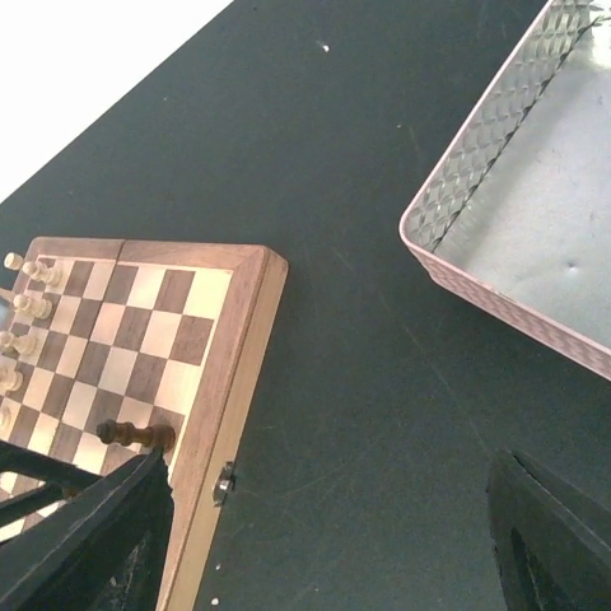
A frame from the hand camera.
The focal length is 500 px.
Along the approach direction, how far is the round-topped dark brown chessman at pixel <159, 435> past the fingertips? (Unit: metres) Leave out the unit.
0.158

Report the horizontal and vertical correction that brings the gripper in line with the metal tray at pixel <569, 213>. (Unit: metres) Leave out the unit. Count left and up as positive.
[-0.123, +0.005]

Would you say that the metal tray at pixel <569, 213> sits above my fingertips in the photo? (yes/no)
Yes.

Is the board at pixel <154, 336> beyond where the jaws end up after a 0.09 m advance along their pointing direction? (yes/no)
Yes.

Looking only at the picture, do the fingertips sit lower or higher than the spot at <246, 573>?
Higher.

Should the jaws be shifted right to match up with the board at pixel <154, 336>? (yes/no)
No.

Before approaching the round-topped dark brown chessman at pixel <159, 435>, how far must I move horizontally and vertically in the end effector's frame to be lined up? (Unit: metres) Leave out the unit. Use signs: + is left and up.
[+0.097, -0.126]

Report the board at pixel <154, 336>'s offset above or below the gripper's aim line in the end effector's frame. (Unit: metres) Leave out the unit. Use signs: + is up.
-0.094

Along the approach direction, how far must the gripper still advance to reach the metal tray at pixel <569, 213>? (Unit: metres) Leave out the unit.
0.176

